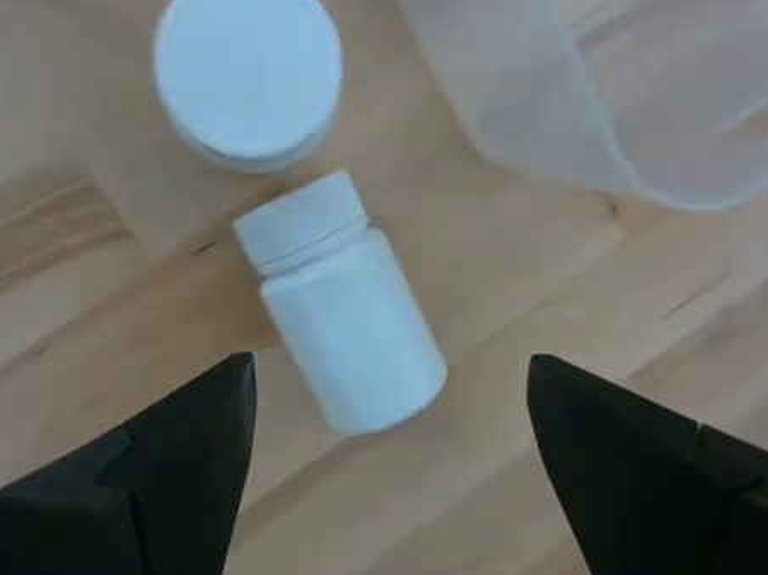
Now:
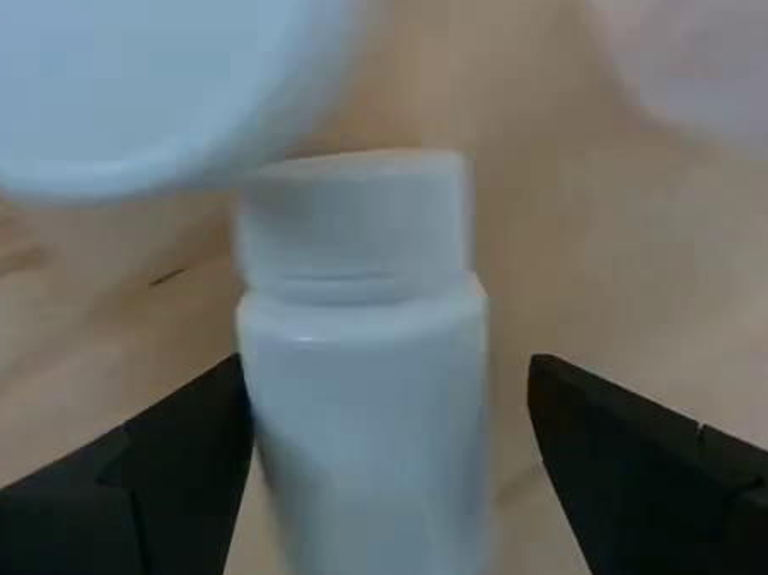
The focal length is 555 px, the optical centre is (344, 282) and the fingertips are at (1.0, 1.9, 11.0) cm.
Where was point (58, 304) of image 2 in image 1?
[132, 265]
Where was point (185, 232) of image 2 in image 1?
[211, 223]
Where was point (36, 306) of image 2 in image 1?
[117, 266]
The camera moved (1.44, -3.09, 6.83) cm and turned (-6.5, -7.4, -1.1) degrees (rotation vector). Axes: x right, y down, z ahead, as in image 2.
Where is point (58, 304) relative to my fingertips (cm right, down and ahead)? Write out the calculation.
Match in image 1: (132, 265)
Lens distortion: small
Corrected for the turn = (132, 265) rotated by (6.5, 7.4, 1.1) degrees = (210, 200)
Shift in x = 210 − 58 = 152 px
Pixels from centre = 210 − 344 = -134 px
Depth = (focal length × move right − pixels from centre × move ahead) ÷ shift = (555 × 1.44 − (-134) × 6.83) ÷ 152 = (799.2 − (-915.22)) ÷ 152 = 1714.42 ÷ 152 = 11.3 cm
Right of the camera = (x − centre x) × depth ÷ focal length = (58 − 344) × 11.3 ÷ 555 = -5.8 cm
Down from the camera = (y − centre y) × depth ÷ focal length = (304 − 282) × 11.3 ÷ 555 = 0.4 cm
Offset = (right, down, depth) − fingertips = (-5.8, 0.4, 11.3) − (1.0, 1.9, 11.0) = (-6.8, -1.5, 0.3) cm
Would the fingertips close on that exact spot? no
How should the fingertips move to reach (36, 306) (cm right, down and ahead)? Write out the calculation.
Match in image 1: (117, 266)
Lens distortion: small
Corrected for the turn = (117, 266) rotated by (6.5, 7.4, 1.1) degrees = (196, 201)
Shift in x = 196 − 36 = 160 px
Pixels from centre = 196 − 344 = -148 px
Depth = (focal length × move right − pixels from centre × move ahead) ÷ shift = (555 × 1.44 − (-148) × 6.83) ÷ 160 = (799.2 − (-1010.84)) ÷ 160 = 1810.04 ÷ 160 = 11.3 cm
Right of the camera = (x − centre x) × depth ÷ focal length = (36 − 344) × 11.3 ÷ 555 = -6.3 cm
Down from the camera = (y − centre y) × depth ÷ focal length = (306 − 282) × 11.3 ÷ 555 = 0.5 cm
Offset = (right, down, depth) − fingertips = (-6.3, 0.5, 11.3) − (1.0, 1.9, 11.0) = (-7.3, -1.4, 0.3) cm
Would the fingertips close on that exact spot? no
